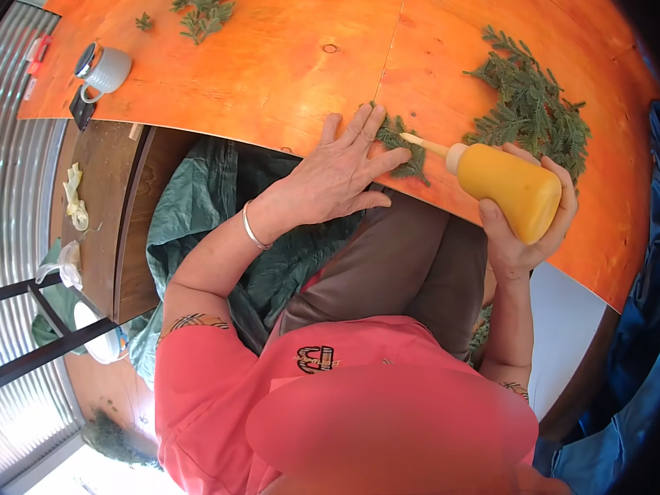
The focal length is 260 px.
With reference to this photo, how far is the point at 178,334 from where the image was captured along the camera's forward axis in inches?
8.61

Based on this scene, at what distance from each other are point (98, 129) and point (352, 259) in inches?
24.79

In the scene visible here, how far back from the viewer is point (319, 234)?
701 millimetres

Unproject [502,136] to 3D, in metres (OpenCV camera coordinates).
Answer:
(0.226, -0.138, 0.248)

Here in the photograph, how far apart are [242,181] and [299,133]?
16.02 inches

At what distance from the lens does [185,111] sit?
30.6cm

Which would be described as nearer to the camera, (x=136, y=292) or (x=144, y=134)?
(x=144, y=134)

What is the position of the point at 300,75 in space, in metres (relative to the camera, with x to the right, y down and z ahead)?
(-0.034, -0.234, 0.288)

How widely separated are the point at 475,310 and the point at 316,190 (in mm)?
351

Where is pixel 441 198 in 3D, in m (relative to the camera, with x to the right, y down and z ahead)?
(0.142, -0.060, 0.296)

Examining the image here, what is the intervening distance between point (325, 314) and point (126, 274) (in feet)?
1.367

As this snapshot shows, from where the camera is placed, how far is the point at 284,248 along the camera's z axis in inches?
27.35

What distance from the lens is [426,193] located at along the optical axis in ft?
0.975

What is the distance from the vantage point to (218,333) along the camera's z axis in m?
0.243

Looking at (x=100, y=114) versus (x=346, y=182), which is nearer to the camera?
(x=346, y=182)

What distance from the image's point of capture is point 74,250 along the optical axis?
0.374 m

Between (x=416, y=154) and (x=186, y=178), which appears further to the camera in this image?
(x=186, y=178)

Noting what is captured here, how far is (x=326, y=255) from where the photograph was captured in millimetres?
637

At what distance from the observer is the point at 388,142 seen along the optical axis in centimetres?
28.4

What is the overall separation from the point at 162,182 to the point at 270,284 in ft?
1.209

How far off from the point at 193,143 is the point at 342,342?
0.474 metres
